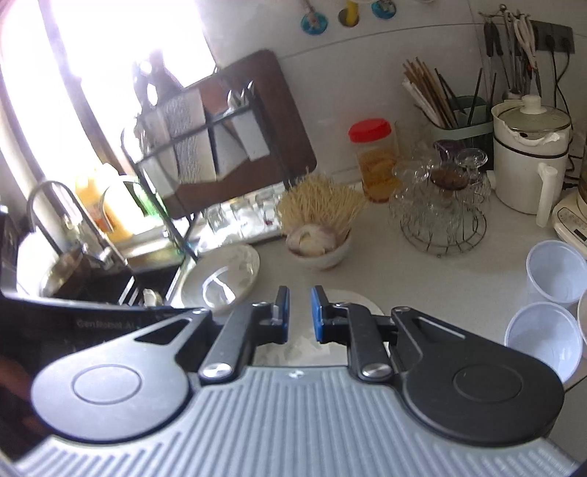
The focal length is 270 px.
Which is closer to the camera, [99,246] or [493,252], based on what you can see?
[493,252]

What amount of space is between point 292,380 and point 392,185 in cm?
57.2

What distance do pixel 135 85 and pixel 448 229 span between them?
1.974ft

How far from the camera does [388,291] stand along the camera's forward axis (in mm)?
400

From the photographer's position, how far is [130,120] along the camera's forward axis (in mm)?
442

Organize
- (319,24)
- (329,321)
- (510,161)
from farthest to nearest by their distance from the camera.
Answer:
(319,24)
(510,161)
(329,321)

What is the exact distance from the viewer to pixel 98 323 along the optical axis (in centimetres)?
11.2

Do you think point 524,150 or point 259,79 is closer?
point 524,150

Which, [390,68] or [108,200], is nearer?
[390,68]

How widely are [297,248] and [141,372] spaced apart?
393 mm

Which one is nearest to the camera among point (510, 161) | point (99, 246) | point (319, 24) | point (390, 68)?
point (510, 161)

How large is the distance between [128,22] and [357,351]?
873mm

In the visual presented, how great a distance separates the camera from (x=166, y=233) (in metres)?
0.741

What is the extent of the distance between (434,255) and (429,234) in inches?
1.63

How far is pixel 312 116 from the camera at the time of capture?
1.908 ft

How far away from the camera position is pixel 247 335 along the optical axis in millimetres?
72

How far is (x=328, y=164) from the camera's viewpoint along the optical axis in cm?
64.9

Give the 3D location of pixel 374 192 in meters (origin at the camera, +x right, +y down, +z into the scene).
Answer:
(0.172, -0.074, 0.586)

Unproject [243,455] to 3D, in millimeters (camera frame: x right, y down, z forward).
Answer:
(-9, 37, 32)

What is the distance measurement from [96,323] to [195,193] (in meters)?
0.538

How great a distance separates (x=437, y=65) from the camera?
47.9 cm

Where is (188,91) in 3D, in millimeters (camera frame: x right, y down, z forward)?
(-193, -239, 413)

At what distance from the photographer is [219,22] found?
458 millimetres
